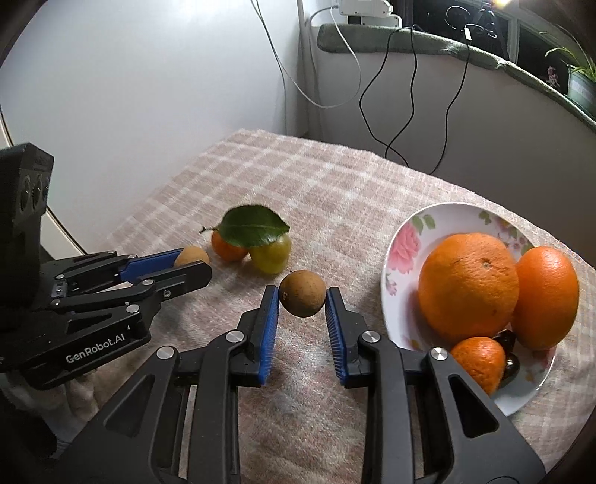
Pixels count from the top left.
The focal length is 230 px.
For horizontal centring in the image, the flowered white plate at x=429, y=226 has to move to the left.
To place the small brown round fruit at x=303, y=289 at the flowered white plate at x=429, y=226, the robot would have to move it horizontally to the right in the image.
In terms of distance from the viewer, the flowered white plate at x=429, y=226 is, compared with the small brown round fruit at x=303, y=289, farther.
